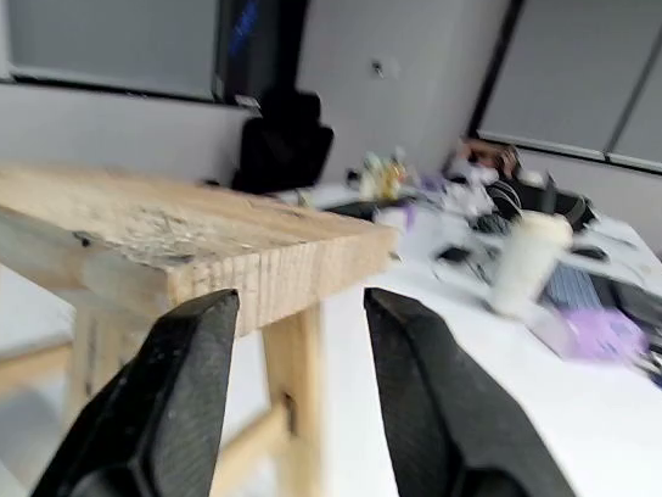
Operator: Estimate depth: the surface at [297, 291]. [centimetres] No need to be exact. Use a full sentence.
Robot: Seen from the camera, the surface at [297, 291] lies at a depth of 15 cm.
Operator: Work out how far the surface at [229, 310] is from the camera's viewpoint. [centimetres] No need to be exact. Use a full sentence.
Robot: The picture puts the surface at [229, 310] at a depth of 9 cm.
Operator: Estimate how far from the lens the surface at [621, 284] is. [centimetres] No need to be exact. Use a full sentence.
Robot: The estimated depth of the surface at [621, 284] from the camera is 77 cm.
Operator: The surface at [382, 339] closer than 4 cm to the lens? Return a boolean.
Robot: False
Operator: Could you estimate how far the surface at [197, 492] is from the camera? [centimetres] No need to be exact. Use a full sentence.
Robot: The surface at [197, 492] appears at a camera distance of 6 cm.
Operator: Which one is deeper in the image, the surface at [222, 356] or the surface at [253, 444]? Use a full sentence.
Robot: Between the surface at [222, 356] and the surface at [253, 444], the one that lies farther from the camera is the surface at [253, 444].
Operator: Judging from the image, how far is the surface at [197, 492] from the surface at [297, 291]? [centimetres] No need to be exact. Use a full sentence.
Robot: Between the surface at [197, 492] and the surface at [297, 291], the distance is 9 cm.
